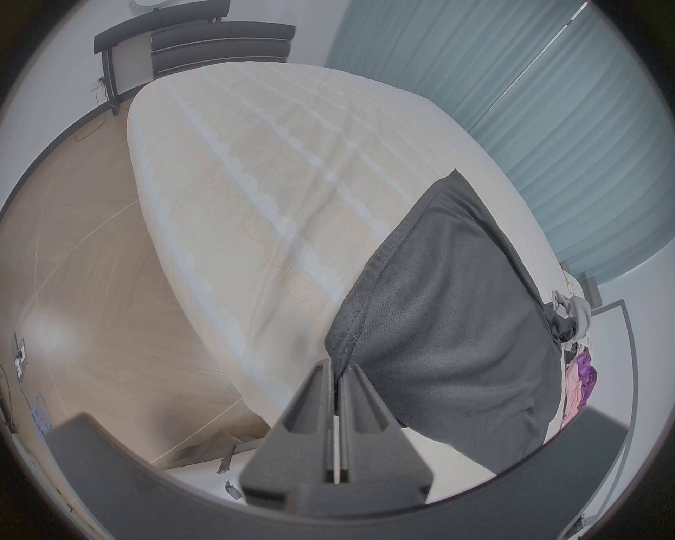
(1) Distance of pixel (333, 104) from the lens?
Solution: 255 mm
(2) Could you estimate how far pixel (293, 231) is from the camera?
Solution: 137 mm
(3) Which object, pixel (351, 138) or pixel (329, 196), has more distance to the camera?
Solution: Pixel (351, 138)
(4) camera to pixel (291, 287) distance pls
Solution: 122 mm
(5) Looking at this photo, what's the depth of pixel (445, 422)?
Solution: 113 mm
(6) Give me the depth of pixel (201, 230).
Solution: 114 mm
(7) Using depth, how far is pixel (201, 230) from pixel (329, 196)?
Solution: 112 mm
